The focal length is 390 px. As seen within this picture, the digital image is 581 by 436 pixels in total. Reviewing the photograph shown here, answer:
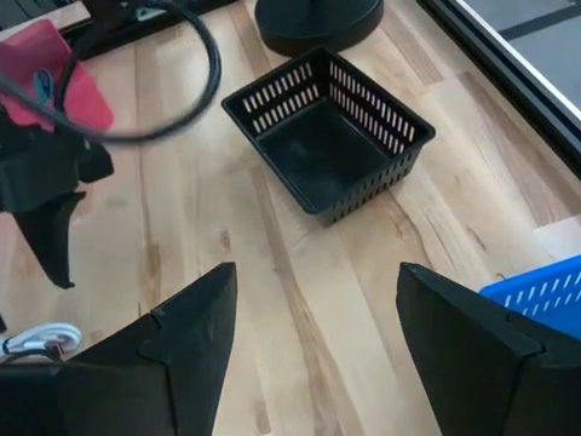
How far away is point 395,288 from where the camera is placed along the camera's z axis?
0.936 feet

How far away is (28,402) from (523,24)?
1928mm

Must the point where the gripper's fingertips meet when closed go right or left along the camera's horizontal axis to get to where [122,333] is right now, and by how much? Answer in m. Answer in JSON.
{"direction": "left", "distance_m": 0.038}

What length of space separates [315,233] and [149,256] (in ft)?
0.488

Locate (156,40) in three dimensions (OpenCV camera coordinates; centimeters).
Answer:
(-18.3, -24.2, 53.3)

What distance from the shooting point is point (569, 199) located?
11.46 inches

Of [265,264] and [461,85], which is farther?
[461,85]

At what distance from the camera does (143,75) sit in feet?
1.629

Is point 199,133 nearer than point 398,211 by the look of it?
No

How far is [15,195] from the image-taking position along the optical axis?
0.209 m

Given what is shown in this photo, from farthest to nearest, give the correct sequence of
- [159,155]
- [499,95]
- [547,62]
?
[547,62], [159,155], [499,95]

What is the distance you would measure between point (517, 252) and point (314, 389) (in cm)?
17.1

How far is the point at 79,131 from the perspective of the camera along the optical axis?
236 mm

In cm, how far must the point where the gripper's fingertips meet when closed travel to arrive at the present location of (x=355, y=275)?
19.3

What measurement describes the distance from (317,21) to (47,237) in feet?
1.121

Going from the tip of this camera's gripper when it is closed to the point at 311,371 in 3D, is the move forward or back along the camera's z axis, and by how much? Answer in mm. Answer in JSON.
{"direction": "forward", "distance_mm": 159}

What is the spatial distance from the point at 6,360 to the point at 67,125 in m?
0.214

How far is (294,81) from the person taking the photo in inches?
14.70

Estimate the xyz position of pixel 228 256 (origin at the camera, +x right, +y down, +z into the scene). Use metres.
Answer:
(-0.052, 0.032, 0.331)

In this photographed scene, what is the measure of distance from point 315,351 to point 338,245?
0.083m

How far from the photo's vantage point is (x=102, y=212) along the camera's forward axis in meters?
0.389

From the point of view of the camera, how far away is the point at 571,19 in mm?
1496

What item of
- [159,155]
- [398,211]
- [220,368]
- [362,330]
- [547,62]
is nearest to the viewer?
[220,368]

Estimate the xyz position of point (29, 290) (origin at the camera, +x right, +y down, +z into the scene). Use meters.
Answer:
(-0.240, 0.066, 0.358)

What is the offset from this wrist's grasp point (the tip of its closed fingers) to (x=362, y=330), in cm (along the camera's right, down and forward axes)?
(4.1, 6.0, 16.6)

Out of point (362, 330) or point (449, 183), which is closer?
point (362, 330)

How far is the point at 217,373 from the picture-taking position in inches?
3.38
